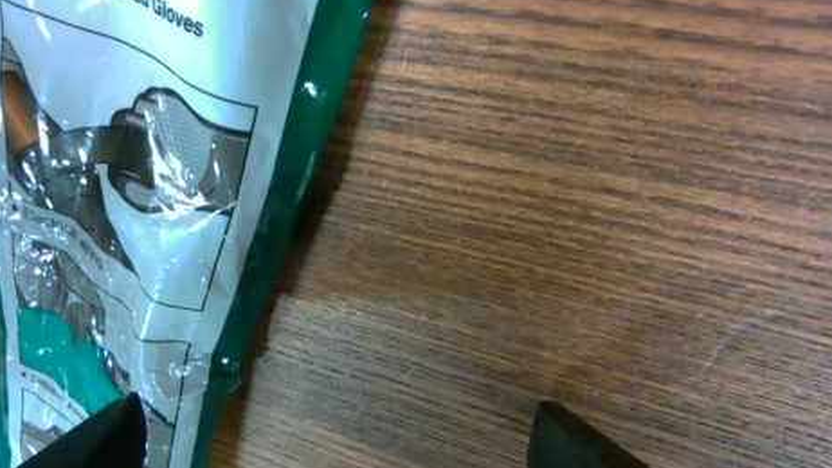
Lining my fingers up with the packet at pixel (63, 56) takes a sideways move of 1.7 in to the left.
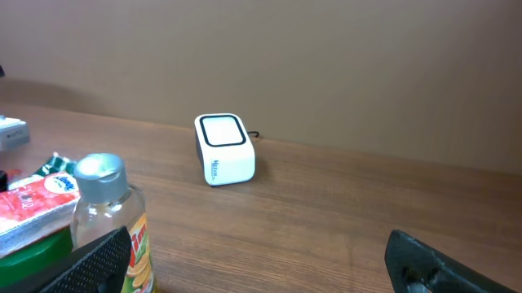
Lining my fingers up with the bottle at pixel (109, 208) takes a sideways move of 4.1 in to the left.
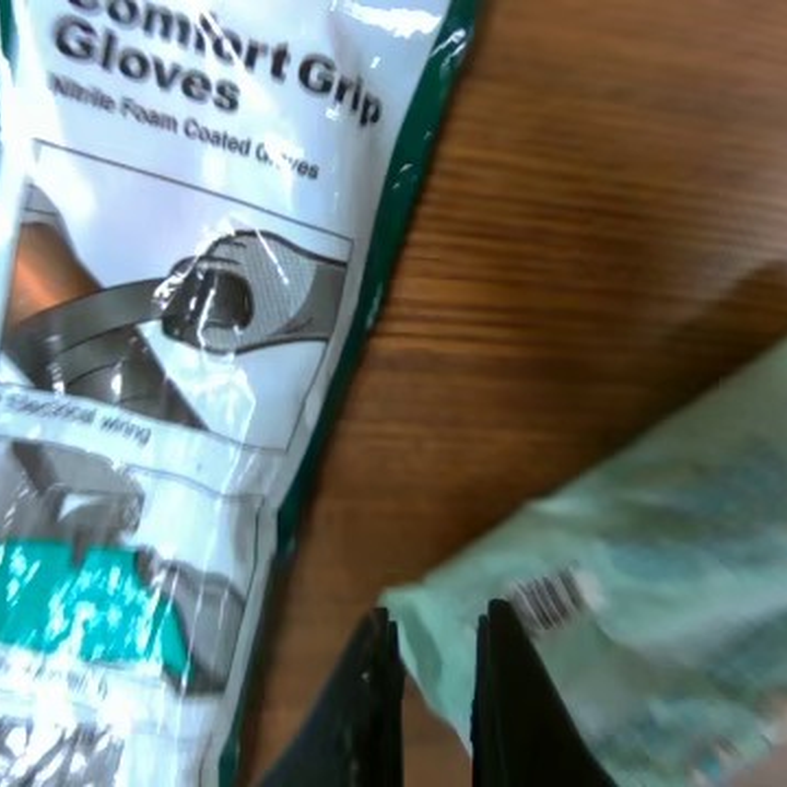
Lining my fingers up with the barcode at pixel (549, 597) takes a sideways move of 0.8 in to the right.
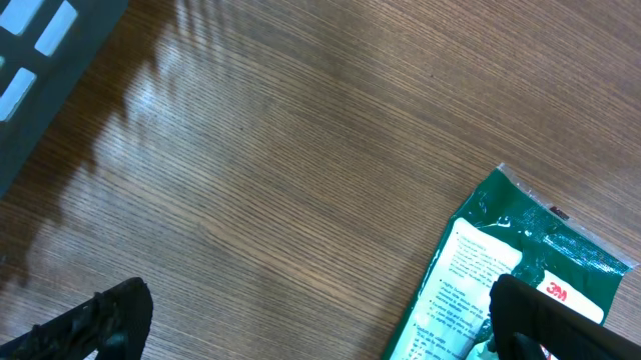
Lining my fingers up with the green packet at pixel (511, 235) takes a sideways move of 5.3 in to the right.
